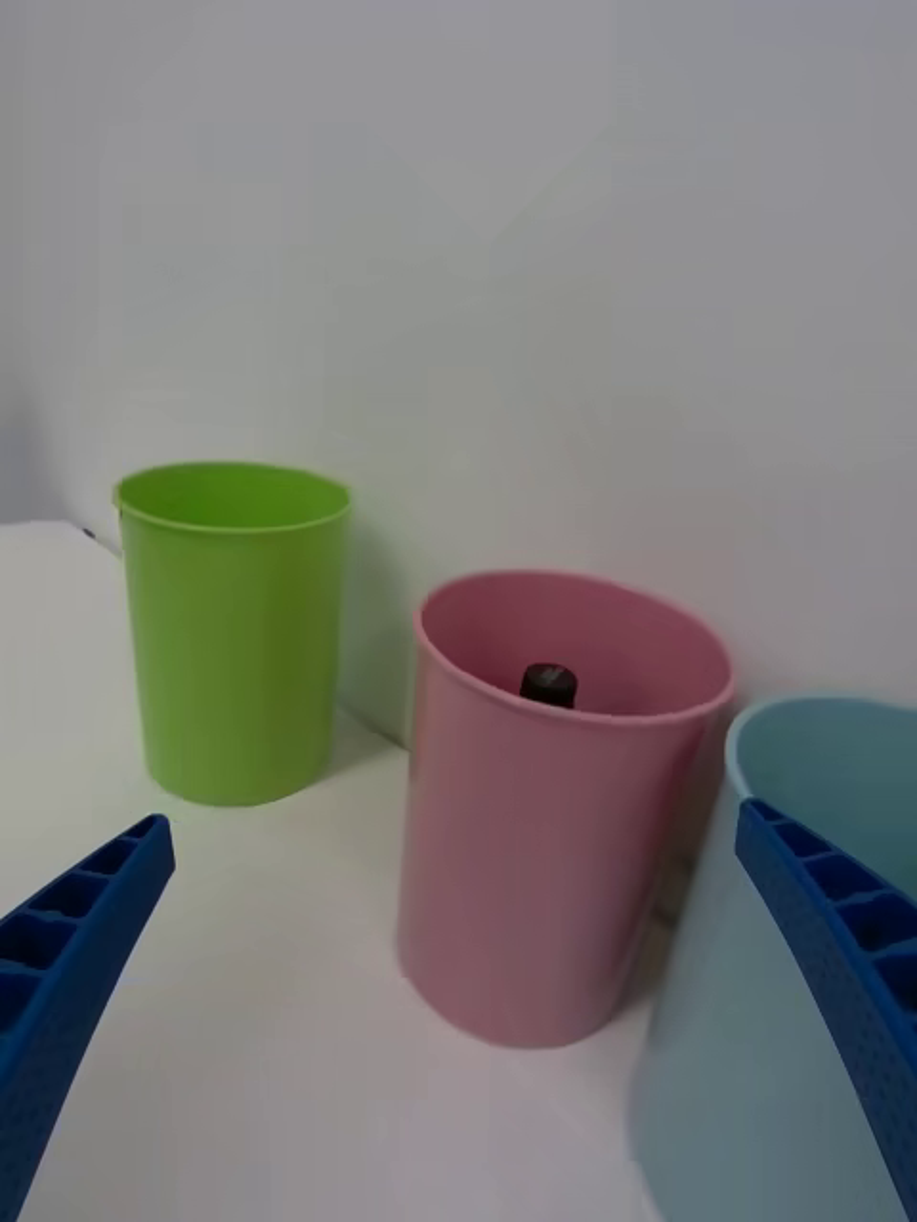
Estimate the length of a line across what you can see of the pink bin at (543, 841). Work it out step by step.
Actual size ≈ 26.7 cm
Opposite edges: (552, 1047), (579, 575)
Size in pixels = √((579 - 552)² + (1047 - 575)²) = 473 px
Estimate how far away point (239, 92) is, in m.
0.572
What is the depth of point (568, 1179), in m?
0.354
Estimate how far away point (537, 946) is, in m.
0.377
